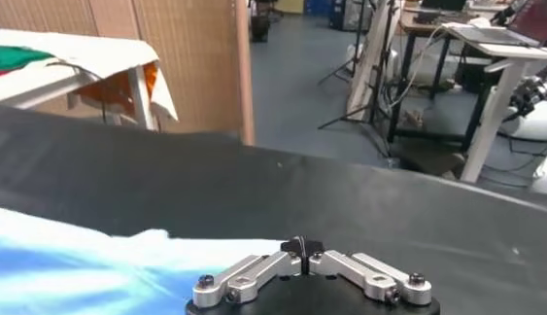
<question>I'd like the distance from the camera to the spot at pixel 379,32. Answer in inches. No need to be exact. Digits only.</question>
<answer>83</answer>
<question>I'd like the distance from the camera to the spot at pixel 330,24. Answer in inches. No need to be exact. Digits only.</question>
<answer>229</answer>
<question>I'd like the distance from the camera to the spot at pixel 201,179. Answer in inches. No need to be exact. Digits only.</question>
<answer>16</answer>
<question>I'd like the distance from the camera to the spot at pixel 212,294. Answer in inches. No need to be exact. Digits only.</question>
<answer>6</answer>
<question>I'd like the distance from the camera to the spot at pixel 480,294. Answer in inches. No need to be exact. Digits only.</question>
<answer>11</answer>
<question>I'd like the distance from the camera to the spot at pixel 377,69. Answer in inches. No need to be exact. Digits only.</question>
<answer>77</answer>
